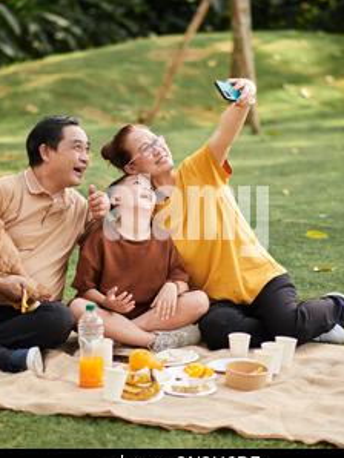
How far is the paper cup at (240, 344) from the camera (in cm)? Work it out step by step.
Edges: (238, 332), (238, 357)
Actual size ≈ 11.8 cm
Size in the image = 357 - 332 = 25 px
Focal length ≈ 920 px
Depth = focal length * actual size / size in the image = 920 * 11.8 / 25 = 434.2 cm
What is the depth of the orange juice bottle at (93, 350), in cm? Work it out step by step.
Edges: (90, 302), (91, 388)
Actual size ≈ 38.5 cm
Size in the image = sqrt((91 - 90)^2 + (388 - 302)^2) = 86 px
Depth = focal length * actual size / size in the image = 920 * 38.5 / 86 = 411.9 cm
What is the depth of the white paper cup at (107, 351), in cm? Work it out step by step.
Edges: (107, 337), (106, 368)
Actual size ≈ 13.8 cm
Size in the image = sqrt((107 - 106)^2 + (368 - 337)^2) = 31 px
Depth = focal length * actual size / size in the image = 920 * 13.8 / 31 = 409.5 cm
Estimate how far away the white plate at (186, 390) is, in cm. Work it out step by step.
Edges: (162, 388), (217, 390)
Actual size ≈ 23.1 cm
Size in the image = sqrt((217 - 162)^2 + (390 - 388)^2) = 55 px
Depth = focal length * actual size / size in the image = 920 * 23.1 / 55 = 386.4 cm
